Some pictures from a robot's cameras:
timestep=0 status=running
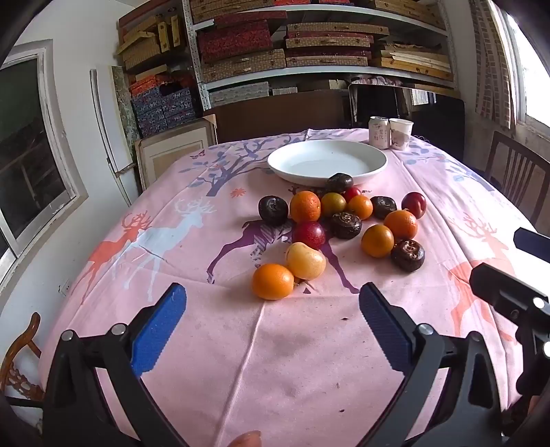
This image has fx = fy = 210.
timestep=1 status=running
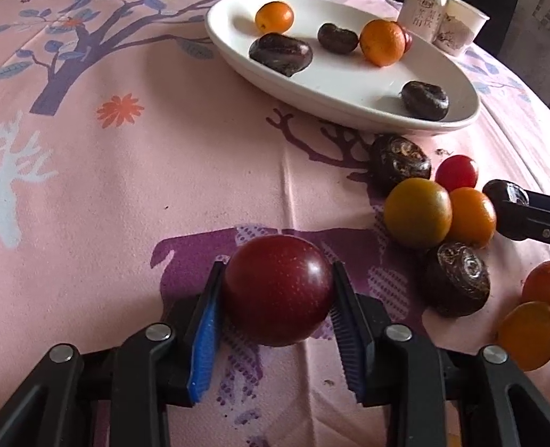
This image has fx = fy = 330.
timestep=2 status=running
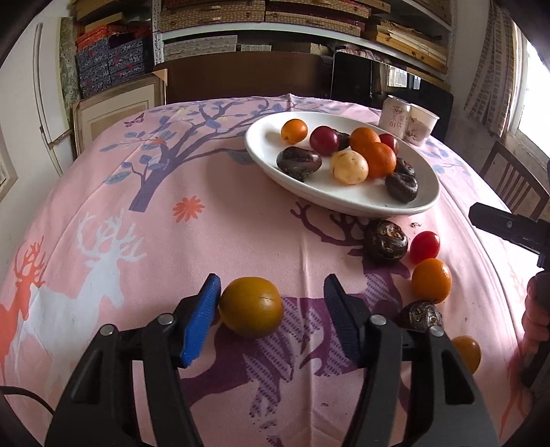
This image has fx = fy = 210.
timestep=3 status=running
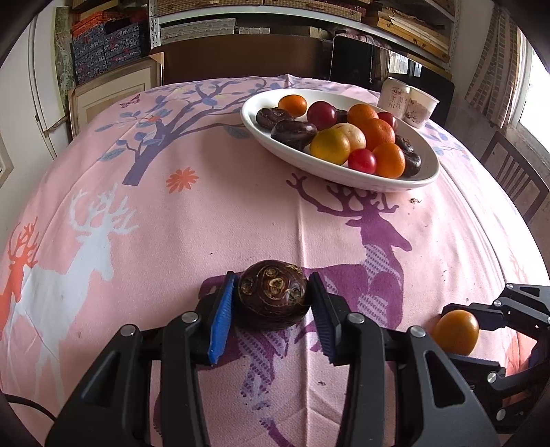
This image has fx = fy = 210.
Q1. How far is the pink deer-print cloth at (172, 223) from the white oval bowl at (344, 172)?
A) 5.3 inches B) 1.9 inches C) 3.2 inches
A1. A

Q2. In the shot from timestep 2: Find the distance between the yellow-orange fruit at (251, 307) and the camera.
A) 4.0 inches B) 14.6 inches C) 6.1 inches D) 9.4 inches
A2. A

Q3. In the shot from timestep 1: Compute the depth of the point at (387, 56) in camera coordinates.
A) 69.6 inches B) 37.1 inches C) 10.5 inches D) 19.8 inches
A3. C

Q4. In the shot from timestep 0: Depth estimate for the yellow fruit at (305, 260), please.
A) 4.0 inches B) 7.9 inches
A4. B

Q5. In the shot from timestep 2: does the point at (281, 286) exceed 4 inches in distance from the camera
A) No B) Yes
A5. B

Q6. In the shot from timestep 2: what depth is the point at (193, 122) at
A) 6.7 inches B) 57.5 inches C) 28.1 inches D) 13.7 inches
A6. D

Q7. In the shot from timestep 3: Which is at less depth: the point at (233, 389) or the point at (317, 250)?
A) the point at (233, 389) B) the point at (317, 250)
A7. A

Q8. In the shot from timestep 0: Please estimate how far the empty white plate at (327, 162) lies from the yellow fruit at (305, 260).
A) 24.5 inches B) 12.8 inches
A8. B

